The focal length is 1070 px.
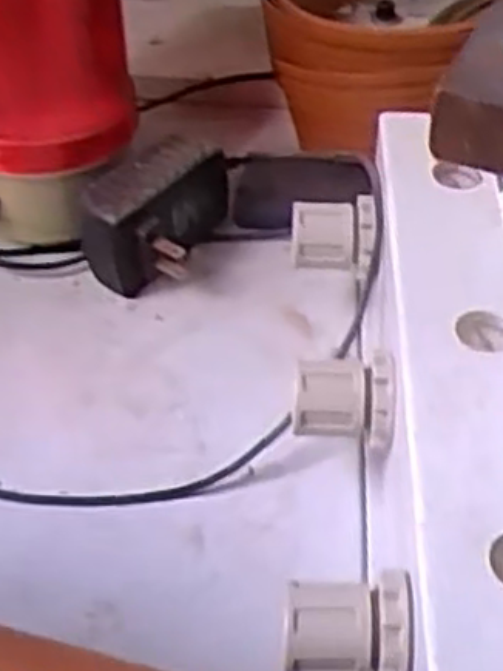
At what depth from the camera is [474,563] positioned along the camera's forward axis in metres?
0.309

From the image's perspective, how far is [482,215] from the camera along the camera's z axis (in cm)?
43.6

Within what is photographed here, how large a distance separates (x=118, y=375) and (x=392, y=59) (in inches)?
8.36

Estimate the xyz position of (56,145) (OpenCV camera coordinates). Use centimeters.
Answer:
(-8.7, -8.6, 49.0)

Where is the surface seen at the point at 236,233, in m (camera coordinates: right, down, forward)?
(-0.007, -0.052, 0.550)

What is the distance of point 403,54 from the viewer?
0.535 m

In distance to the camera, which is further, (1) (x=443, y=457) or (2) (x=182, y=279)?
(2) (x=182, y=279)

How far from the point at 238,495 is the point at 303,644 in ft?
0.390

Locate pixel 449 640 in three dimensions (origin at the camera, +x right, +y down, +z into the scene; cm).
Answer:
(5.5, 8.4, 29.4)

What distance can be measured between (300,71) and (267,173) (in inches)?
2.17

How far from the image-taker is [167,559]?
41.2cm

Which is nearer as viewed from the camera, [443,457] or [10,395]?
[443,457]

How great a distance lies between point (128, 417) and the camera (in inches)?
18.24

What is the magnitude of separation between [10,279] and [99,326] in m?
0.054

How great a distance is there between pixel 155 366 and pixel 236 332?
41mm

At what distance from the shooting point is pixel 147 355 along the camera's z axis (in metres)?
0.490

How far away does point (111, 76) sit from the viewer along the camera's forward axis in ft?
1.768

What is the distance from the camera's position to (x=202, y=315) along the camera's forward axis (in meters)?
0.509

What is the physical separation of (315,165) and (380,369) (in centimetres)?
18.6

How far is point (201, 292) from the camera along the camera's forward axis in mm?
523
